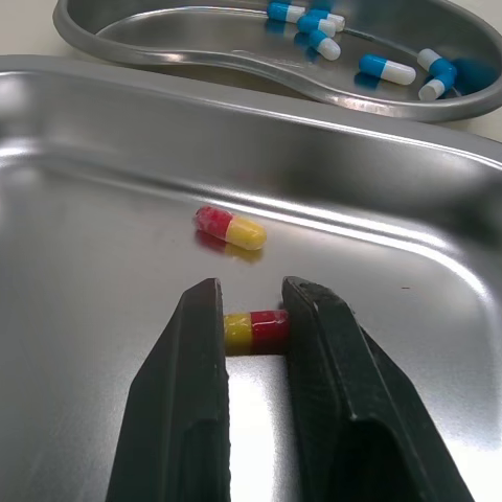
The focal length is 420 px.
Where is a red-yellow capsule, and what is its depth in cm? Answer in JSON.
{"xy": [238, 230], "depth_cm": 11.2}
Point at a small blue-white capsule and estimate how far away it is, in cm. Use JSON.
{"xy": [373, 65], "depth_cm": 17.6}
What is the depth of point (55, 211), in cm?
12.6
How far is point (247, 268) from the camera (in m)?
0.114
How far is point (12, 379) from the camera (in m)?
0.092
